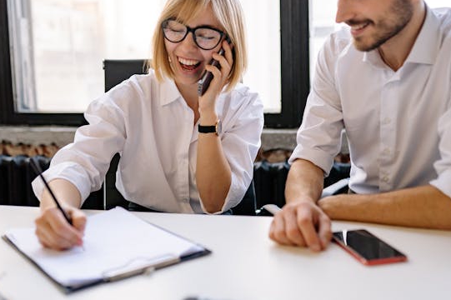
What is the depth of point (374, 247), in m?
0.938
